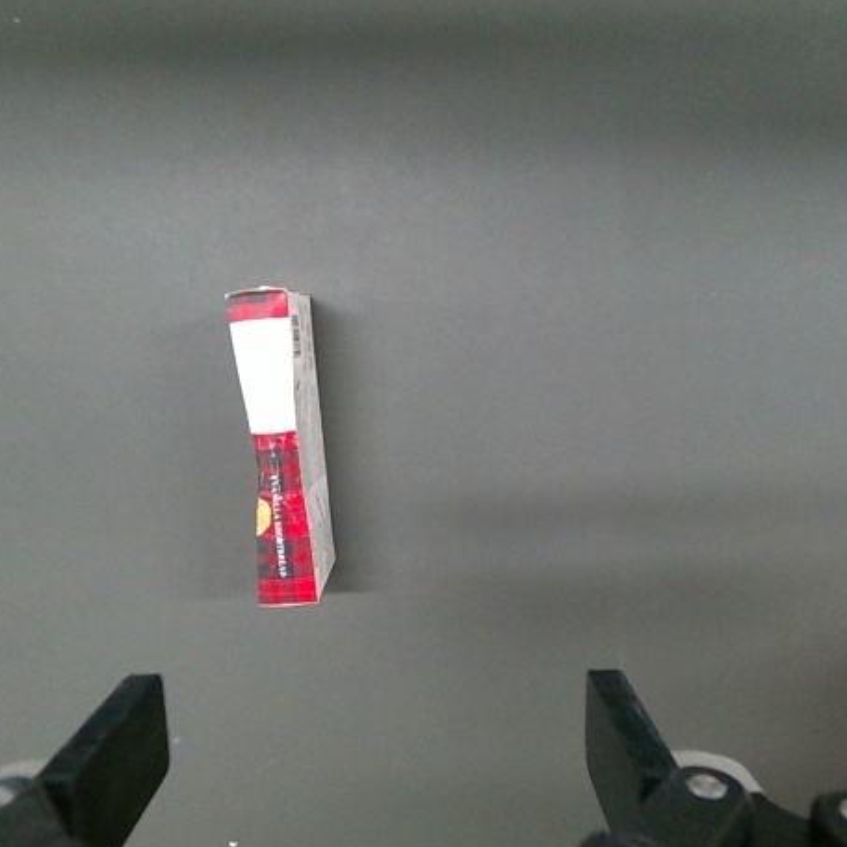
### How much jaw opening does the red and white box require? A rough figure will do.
Around 2 inches

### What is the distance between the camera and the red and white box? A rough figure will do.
Around 17 inches

